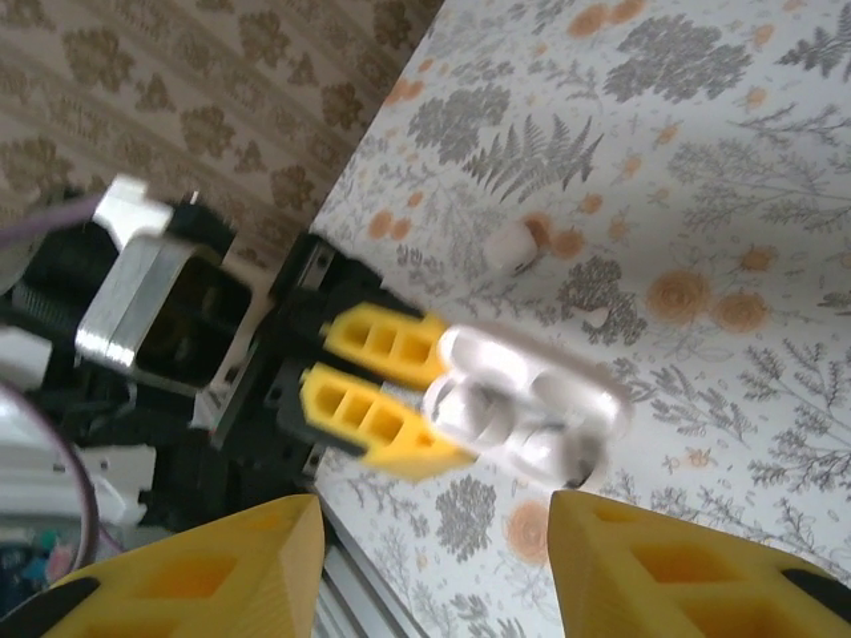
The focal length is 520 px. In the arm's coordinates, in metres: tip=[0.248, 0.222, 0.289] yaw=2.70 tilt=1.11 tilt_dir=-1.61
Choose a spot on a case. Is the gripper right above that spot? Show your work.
Case: at (532, 399)
Spot straight below the gripper: (744, 578)
Gap right in the picture ≈ -0.006 m
Gap up in the picture ≈ 0.041 m
Picture right, in the arm's axes = (cos(yaw), sin(yaw)) = (cos(2.70), sin(2.70)) = (-0.904, 0.427)
Picture up, in the arm's axes = (-sin(yaw), cos(yaw)) = (-0.427, -0.904)
Move = gap right × picture right + gap up × picture up = -0.006 × (-0.904, 0.427) + 0.041 × (-0.427, -0.904) = (-0.012, -0.040) m
Target = tip + move = (0.248, 0.222) + (-0.012, -0.040) = (0.236, 0.182) m
Length of the move = √((-0.012)² + (-0.040)²) = 0.042 m
Lined up (within 0.02 m)? 0.042 ≥ 0.02, so no
